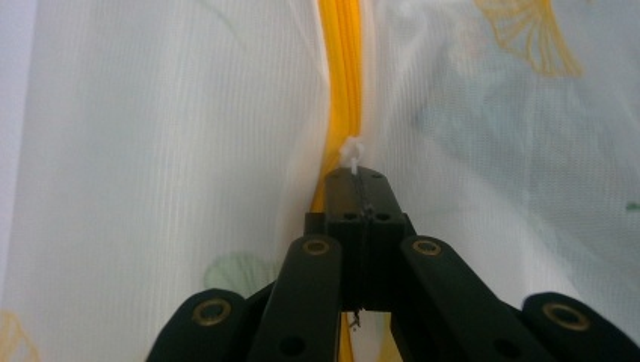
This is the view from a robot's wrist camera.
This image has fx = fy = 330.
**How far away does the spot at column 227, row 240 sit from the point where this was shot? Use cm. Just the number.**
10.6

**Find the distance between the spot at column 109, row 29 and the camera. Use cm. Just the number.**
11.9

**I need to know: is the spot at column 436, row 130 over 20 cm from the camera? (Y/N)**
N.

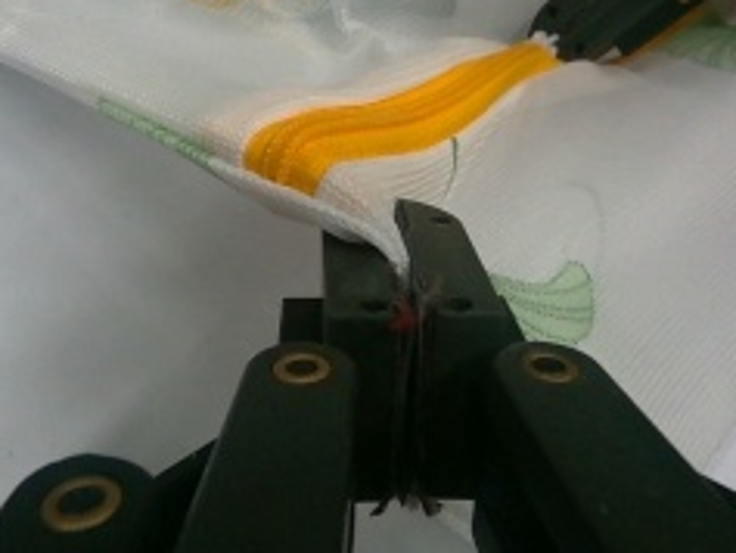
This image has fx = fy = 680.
**How far away does the spot at column 340, row 13 sit from the point where this was shot? Use cm. Just the number.**
19.0

**Find the distance between the spot at column 523, row 483 and the camera. Use cm. Just the number.**
6.7

**I need to know: is the spot at column 147, row 309 over 30 cm from the camera? (Y/N)**
N.

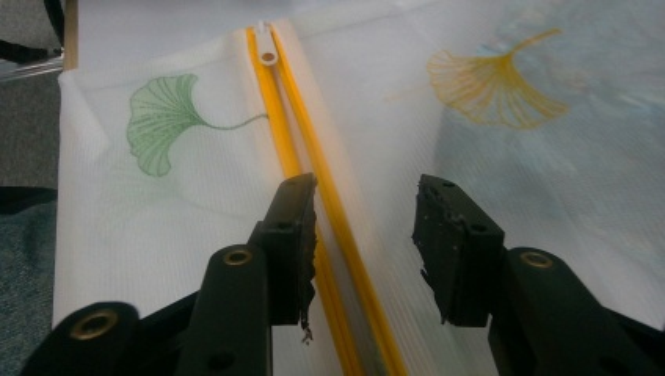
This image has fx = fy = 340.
**How far away does the spot at column 353, row 329 sit from the point where this was shot? Use cm. Just the number.**
10.9

**Find the distance between the spot at column 286, row 212 and the camera. Use cm. Just the number.**
8.0

**I need to know: is the spot at column 577, row 169 over 30 cm from the camera? (Y/N)**
N.

